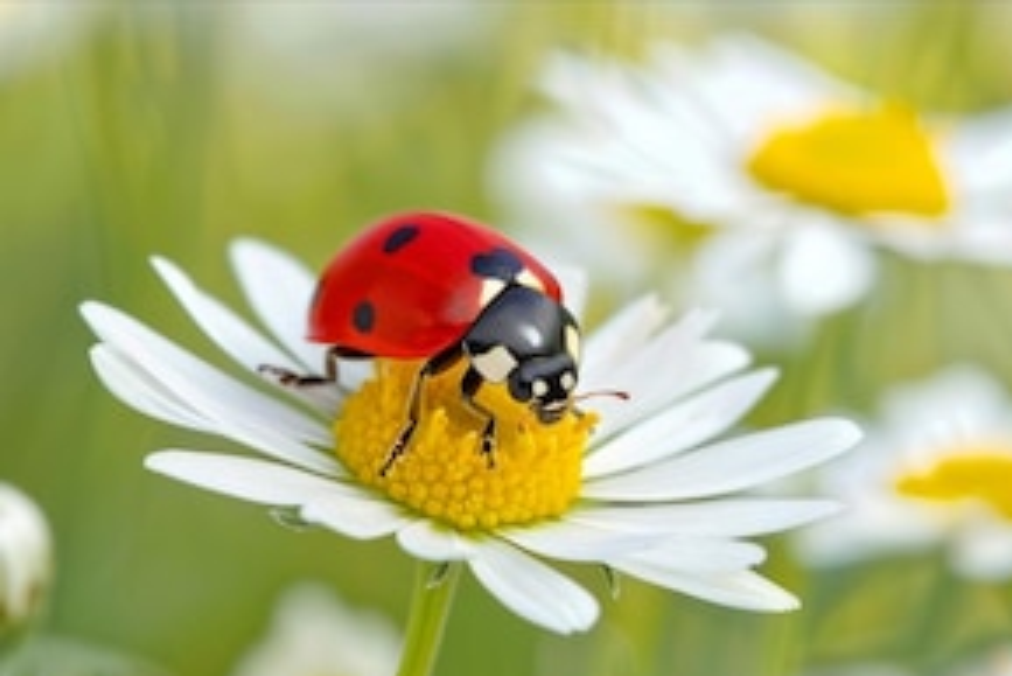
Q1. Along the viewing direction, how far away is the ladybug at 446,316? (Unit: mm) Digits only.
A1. 128

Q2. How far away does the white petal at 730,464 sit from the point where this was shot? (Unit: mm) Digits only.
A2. 122

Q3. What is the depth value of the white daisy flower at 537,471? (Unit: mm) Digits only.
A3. 123

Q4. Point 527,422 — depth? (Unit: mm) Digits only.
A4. 126

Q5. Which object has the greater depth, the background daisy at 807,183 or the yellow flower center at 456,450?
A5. background daisy

